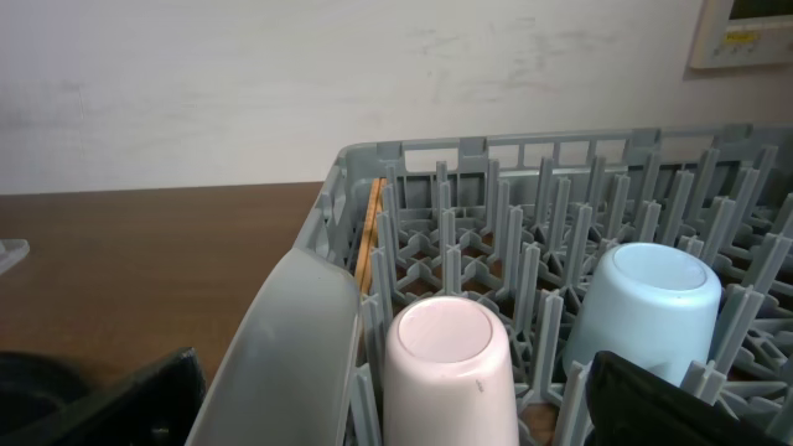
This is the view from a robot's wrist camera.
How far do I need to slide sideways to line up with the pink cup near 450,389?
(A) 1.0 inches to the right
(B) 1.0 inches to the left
A
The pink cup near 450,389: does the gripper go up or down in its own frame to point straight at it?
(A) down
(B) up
A
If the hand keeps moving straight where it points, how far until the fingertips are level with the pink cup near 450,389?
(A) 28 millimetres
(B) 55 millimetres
B
